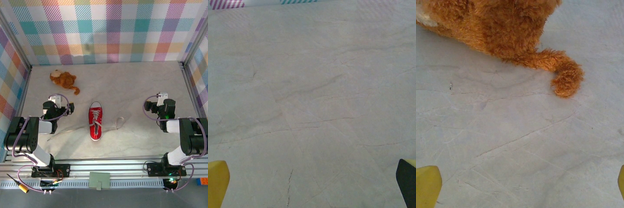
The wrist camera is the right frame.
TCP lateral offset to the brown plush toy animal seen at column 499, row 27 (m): 0.03 left
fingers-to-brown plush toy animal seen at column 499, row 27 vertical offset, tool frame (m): 0.07 up
